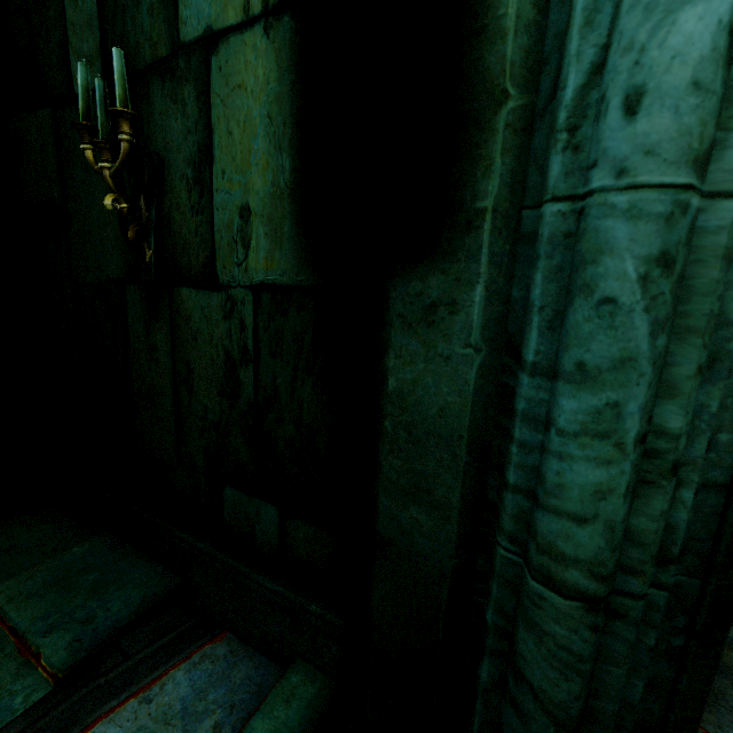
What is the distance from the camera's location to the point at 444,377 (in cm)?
72

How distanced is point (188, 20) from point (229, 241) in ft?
3.15

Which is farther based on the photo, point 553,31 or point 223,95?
point 223,95

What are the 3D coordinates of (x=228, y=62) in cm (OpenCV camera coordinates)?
(-58, -129, 155)

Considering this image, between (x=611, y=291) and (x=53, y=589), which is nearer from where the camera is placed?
(x=611, y=291)

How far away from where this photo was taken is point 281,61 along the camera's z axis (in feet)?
4.69

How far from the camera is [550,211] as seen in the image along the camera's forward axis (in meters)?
0.56

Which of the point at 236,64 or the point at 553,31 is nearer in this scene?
the point at 553,31

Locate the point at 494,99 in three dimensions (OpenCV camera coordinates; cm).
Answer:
(21, -44, 60)

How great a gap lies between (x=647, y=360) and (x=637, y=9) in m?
0.42

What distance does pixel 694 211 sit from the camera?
0.47m

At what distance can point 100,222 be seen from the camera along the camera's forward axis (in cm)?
220

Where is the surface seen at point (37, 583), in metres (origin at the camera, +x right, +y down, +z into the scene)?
(-1.73, 1.14, 1.92)

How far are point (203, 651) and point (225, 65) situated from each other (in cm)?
259

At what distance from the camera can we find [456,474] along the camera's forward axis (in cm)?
74

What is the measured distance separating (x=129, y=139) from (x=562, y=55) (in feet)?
5.97

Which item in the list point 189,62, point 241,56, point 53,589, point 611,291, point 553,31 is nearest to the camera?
point 611,291

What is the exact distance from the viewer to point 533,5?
1.90 ft

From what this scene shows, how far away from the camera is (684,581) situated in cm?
65

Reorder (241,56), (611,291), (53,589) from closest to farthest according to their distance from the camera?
(611,291)
(241,56)
(53,589)

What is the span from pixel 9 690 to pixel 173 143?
8.07ft

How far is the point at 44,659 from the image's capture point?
1.56 meters

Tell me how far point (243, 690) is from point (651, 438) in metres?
1.84
